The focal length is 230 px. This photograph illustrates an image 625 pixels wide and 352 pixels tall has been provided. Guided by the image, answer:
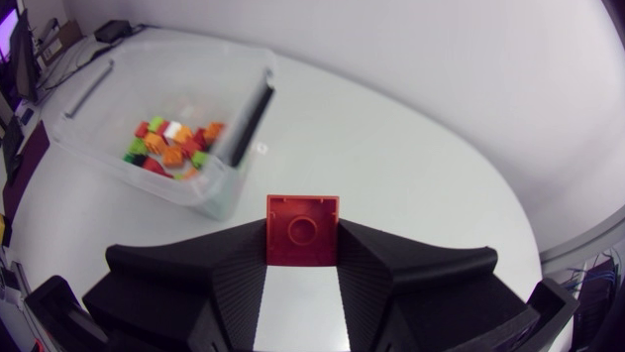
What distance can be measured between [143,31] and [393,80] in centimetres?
91.7

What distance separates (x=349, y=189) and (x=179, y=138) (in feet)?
0.936

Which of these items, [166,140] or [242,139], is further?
[166,140]

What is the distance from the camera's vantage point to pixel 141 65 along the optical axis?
0.795 feet

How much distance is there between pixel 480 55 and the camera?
28.9cm

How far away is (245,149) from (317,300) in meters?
0.215

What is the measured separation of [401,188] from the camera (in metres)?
0.362

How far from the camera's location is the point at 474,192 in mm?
379

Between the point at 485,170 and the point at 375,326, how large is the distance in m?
0.537

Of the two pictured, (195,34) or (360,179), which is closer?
(360,179)

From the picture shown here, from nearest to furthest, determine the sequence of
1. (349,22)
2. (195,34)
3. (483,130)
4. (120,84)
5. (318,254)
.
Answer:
(318,254), (120,84), (349,22), (483,130), (195,34)

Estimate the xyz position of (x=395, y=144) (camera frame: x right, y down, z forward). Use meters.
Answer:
(0.159, -0.059, 0.407)

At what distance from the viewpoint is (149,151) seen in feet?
1.039

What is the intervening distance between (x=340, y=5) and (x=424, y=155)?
0.342 m

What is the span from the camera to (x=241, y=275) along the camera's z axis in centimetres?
6.0

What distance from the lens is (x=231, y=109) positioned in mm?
300

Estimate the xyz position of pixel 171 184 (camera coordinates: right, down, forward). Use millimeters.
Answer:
(-97, 7, 134)

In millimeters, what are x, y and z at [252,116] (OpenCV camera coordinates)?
(-54, -53, 191)

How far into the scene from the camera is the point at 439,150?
41.8 centimetres

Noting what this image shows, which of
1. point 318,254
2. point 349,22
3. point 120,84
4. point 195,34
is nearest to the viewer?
point 318,254

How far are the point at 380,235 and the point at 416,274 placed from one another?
0.031m

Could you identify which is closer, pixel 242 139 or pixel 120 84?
pixel 242 139

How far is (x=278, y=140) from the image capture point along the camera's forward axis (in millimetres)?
379
